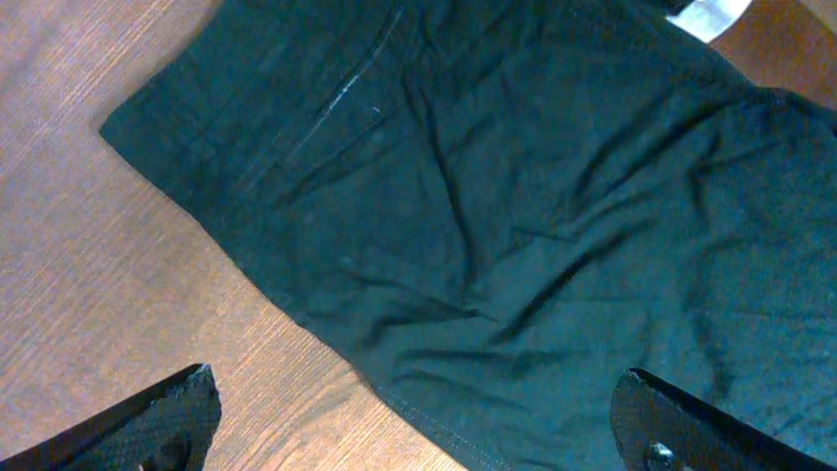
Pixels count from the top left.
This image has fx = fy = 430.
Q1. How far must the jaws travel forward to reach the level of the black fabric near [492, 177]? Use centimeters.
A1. ~21.3 centimeters

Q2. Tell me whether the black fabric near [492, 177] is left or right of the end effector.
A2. Right

